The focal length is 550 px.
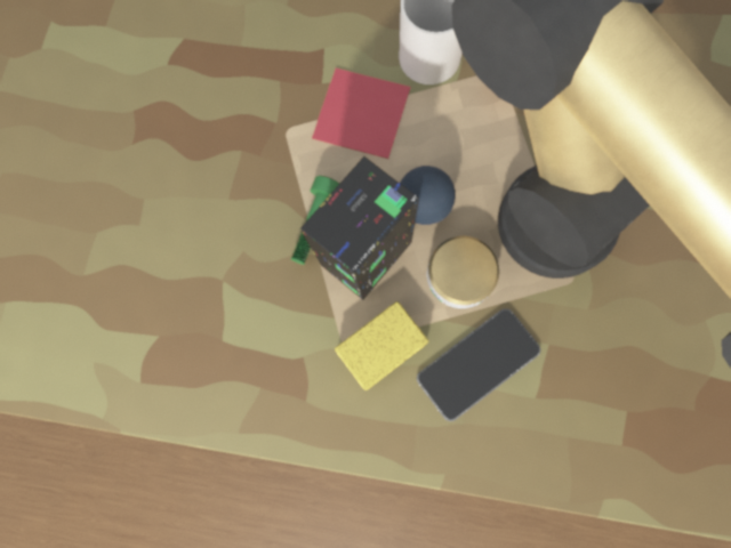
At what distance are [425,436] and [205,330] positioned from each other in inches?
11.85

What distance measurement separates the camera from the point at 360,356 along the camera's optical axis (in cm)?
64.5

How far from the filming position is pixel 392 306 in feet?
2.147

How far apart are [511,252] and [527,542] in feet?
3.300

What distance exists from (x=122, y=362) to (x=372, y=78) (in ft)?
1.613

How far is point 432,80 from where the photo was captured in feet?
2.423

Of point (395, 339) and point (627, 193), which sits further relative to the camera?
point (395, 339)

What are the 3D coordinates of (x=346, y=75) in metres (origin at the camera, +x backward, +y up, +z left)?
(-0.752, 0.269, 0.026)

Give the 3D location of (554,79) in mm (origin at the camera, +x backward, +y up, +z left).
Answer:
(-395, 139, -135)

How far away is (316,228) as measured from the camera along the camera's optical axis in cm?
53.3

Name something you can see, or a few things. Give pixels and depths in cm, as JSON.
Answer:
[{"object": "box", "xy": [362, 227], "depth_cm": 53.2}, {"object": "ball", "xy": [431, 193], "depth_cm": 64.3}, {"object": "can", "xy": [463, 272], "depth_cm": 66.0}, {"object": "phone", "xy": [478, 364], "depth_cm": 66.5}]

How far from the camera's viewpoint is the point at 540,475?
0.645 meters

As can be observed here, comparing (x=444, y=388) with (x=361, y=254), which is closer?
(x=361, y=254)

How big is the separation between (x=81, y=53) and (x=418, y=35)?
48.0cm

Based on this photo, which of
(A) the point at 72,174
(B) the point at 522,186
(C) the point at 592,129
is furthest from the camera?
(A) the point at 72,174

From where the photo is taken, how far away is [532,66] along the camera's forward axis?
1.328 ft

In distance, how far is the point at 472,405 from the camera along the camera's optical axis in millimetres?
656

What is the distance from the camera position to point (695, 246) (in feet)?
1.404
